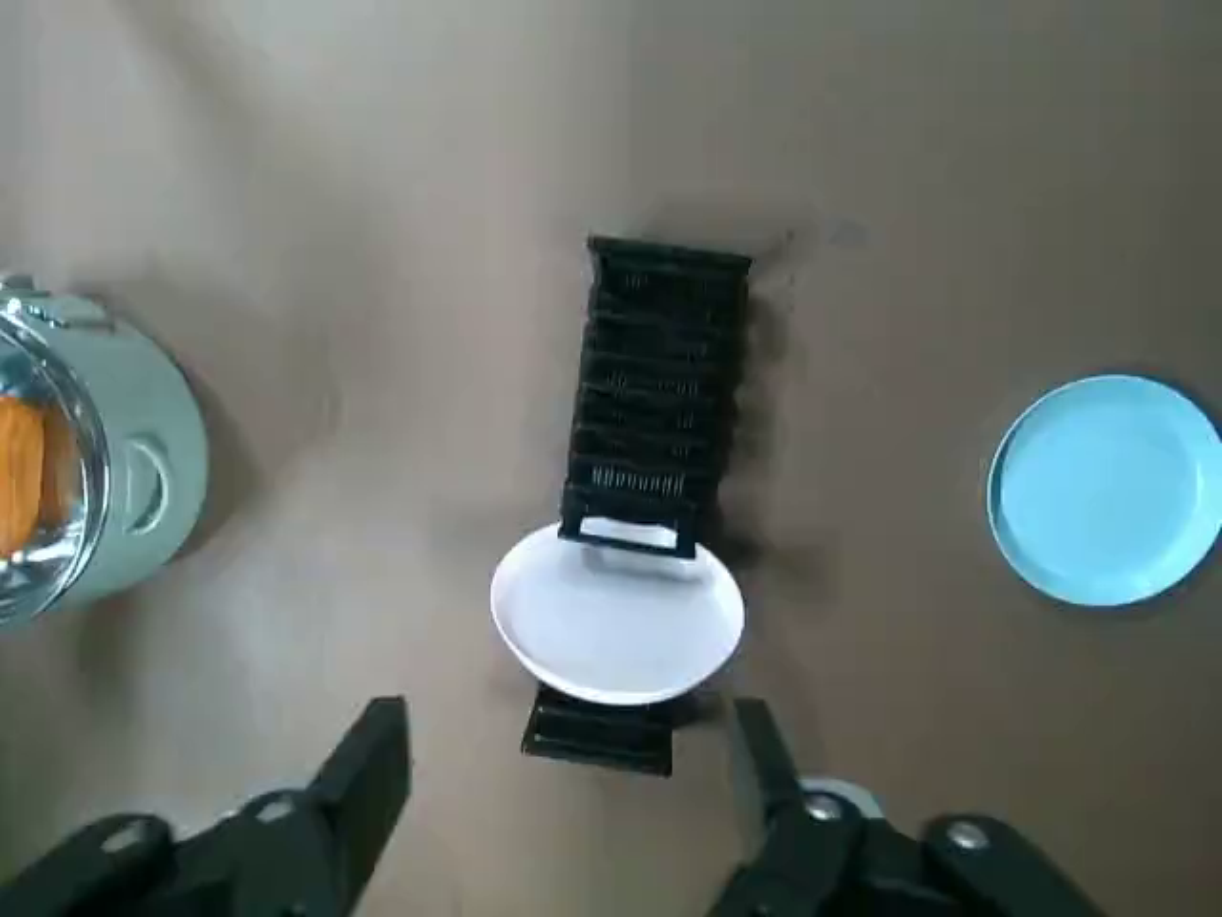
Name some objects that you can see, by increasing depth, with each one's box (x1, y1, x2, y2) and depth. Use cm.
1. white plate: [491, 525, 745, 705], 54.4 cm
2. light green pot: [0, 277, 208, 623], 54.8 cm
3. orange food item: [0, 397, 44, 556], 57.5 cm
4. black plastic dish rack: [559, 237, 752, 558], 57.9 cm
5. light blue plate: [987, 374, 1222, 608], 59.6 cm
6. orange food item: [38, 407, 80, 527], 61.0 cm

